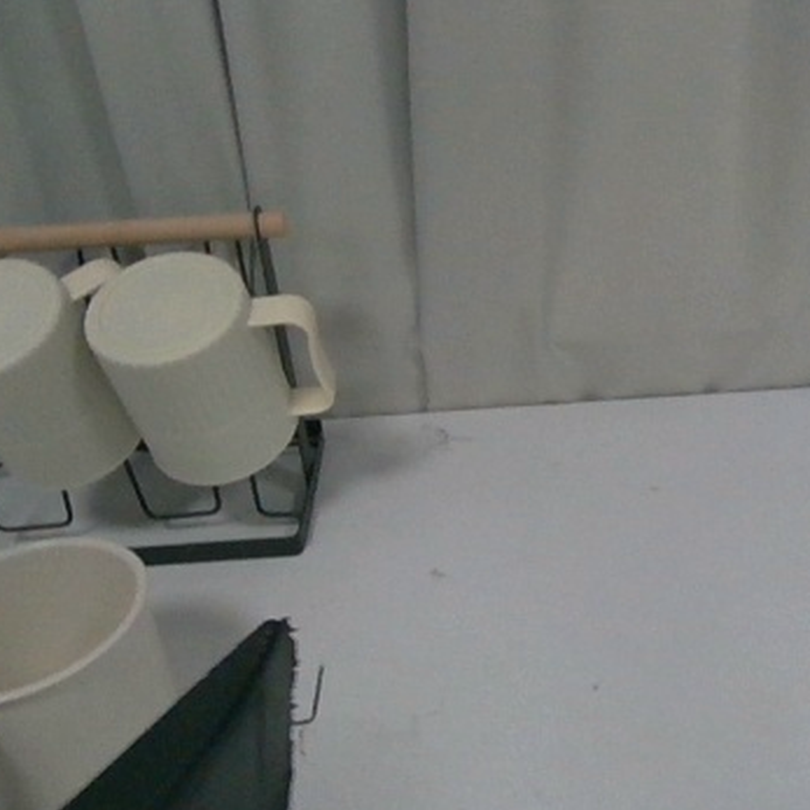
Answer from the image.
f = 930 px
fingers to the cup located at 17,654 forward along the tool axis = 217 mm
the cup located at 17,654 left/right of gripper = left
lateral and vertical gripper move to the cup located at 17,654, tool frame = 230 mm left and 219 mm down
